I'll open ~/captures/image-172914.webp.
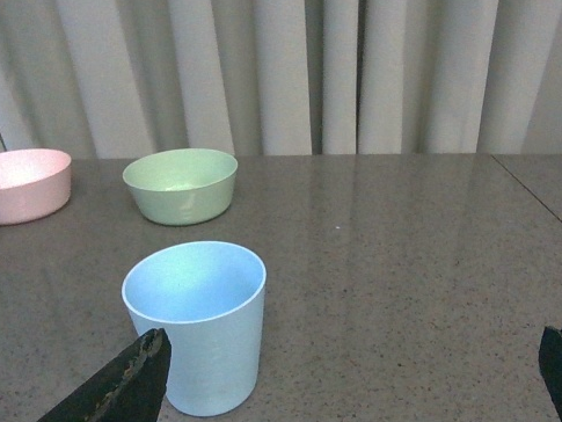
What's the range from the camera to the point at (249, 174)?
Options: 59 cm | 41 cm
59 cm
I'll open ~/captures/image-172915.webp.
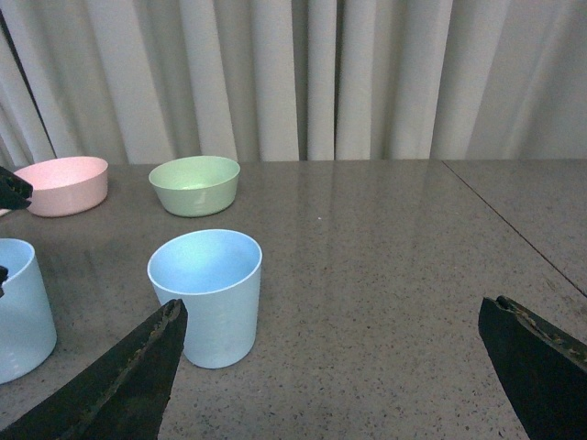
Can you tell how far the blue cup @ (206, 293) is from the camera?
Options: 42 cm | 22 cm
22 cm
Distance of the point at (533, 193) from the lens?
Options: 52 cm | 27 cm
52 cm
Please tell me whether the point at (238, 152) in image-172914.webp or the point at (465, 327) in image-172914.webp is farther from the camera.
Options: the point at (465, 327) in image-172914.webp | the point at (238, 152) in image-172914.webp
the point at (238, 152) in image-172914.webp
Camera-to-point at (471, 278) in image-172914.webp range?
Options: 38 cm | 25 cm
38 cm
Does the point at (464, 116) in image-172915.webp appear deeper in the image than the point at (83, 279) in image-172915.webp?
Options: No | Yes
Yes
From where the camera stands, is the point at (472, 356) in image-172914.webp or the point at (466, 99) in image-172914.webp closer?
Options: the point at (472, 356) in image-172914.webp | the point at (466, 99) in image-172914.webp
the point at (472, 356) in image-172914.webp
